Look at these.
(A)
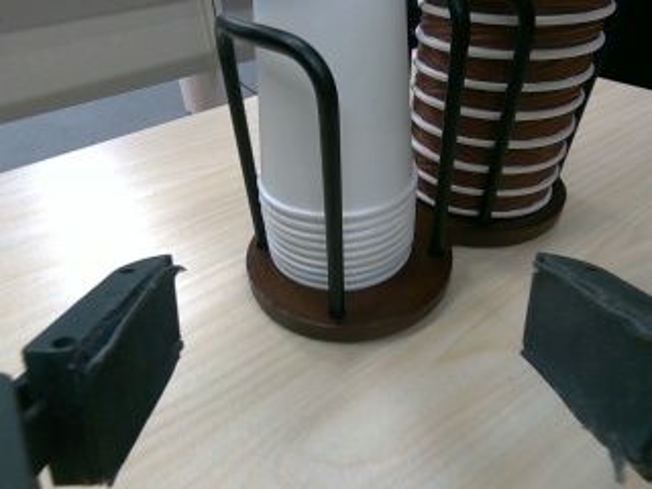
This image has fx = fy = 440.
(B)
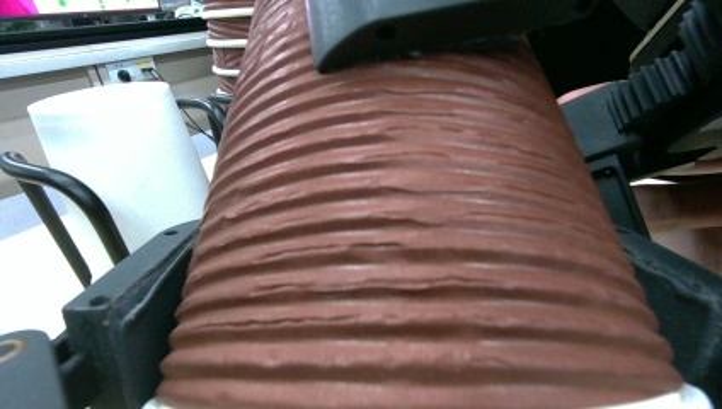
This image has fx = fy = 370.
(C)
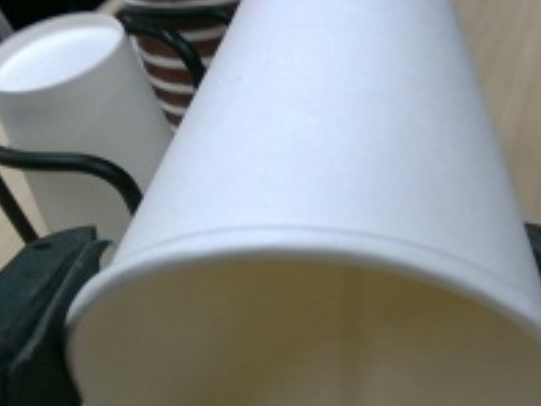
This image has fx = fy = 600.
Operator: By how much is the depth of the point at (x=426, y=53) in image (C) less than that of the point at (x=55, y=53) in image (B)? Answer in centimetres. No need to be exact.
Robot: 110 centimeters
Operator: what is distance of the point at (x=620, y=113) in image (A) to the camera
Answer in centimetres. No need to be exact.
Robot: 36 centimeters
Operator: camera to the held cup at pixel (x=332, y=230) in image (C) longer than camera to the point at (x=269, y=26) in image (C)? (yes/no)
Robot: No
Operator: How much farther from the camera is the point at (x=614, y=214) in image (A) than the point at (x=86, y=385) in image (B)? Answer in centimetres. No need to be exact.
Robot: 20 centimeters
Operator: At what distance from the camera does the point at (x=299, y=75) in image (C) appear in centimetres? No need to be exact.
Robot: 7 centimeters
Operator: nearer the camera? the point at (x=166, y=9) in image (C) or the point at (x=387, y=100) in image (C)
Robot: The point at (x=387, y=100) in image (C)
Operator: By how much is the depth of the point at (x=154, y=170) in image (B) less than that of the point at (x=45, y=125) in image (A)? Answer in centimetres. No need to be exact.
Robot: 191 centimeters
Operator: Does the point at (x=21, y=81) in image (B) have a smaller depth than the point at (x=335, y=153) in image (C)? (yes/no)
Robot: No
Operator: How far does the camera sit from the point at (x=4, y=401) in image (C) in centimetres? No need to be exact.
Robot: 6 centimeters
